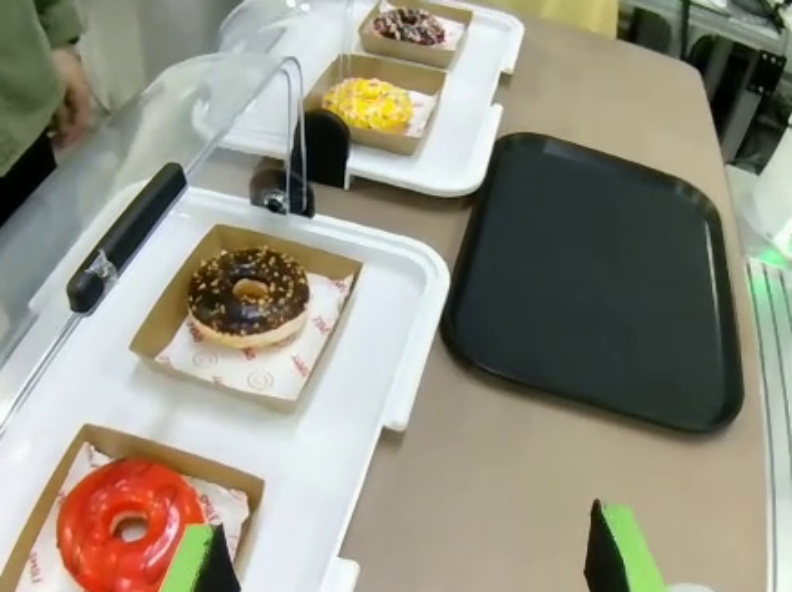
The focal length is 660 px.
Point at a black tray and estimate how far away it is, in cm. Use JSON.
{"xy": [595, 296], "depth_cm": 55.8}
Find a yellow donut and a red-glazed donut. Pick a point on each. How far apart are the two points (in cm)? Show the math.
Yellow donut: pixel (368, 104), depth ~ 65.6 cm
Red-glazed donut: pixel (124, 571), depth ~ 33.9 cm
Difference across the image ~ 39.9 cm
Depth difference = 65.6 - 33.9 = 31.7 cm
Straight-line distance = sqrt(difference across the image**2 + depth difference**2) = sqrt(39.9**2 + 31.7**2) = 51.0 cm
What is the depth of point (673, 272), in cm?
59.0
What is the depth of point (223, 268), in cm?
49.4
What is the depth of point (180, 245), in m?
0.551
